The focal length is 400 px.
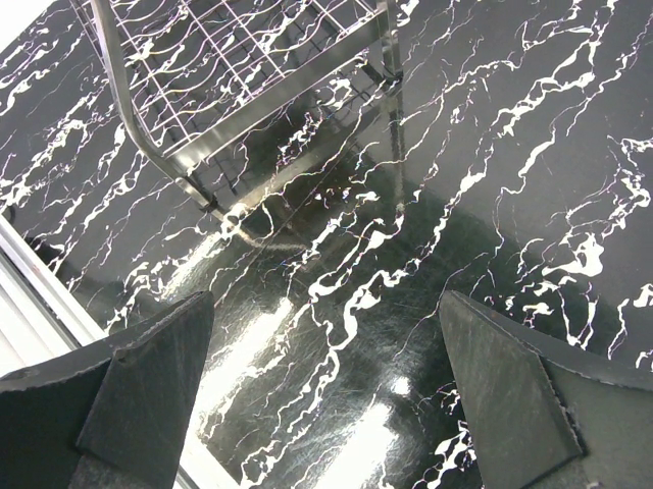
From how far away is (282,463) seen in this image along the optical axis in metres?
0.349

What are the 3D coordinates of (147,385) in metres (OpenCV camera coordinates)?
(-0.044, 0.033, 0.095)

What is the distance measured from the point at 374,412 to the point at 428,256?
150 millimetres

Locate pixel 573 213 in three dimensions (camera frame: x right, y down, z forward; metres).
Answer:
(0.225, -0.033, 0.366)

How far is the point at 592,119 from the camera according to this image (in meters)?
0.391

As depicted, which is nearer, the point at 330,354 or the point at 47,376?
the point at 47,376

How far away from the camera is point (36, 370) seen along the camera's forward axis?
0.077 m

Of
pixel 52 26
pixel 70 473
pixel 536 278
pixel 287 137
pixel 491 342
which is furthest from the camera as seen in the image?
pixel 52 26

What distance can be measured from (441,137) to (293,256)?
0.654 ft

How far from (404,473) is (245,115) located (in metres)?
0.358

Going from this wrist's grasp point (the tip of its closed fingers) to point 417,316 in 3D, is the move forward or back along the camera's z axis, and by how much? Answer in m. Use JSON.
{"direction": "forward", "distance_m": 0.216}

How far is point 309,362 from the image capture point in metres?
0.372

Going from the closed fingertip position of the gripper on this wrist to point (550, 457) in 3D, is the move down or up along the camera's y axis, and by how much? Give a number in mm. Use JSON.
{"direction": "down", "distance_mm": 21}

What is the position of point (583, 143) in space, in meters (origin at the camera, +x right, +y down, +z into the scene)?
(0.246, -0.103, 0.386)

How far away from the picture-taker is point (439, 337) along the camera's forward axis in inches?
14.00

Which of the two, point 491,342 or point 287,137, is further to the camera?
point 287,137

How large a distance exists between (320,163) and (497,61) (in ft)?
0.735

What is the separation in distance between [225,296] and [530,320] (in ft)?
0.947

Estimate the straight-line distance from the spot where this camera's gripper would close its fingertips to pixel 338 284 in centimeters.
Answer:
24.2

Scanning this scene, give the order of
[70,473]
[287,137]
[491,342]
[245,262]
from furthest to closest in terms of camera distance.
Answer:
[287,137] > [245,262] > [491,342] > [70,473]

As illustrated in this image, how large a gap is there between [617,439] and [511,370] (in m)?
0.033

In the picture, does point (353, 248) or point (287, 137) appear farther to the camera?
point (287, 137)

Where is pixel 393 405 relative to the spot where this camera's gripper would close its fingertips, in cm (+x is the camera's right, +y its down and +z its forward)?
(5.6, 11.7, 19.6)

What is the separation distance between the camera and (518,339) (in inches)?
3.71

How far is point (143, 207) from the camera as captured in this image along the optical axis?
47.1cm

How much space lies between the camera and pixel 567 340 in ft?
1.094

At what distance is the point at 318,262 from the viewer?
1.320 ft
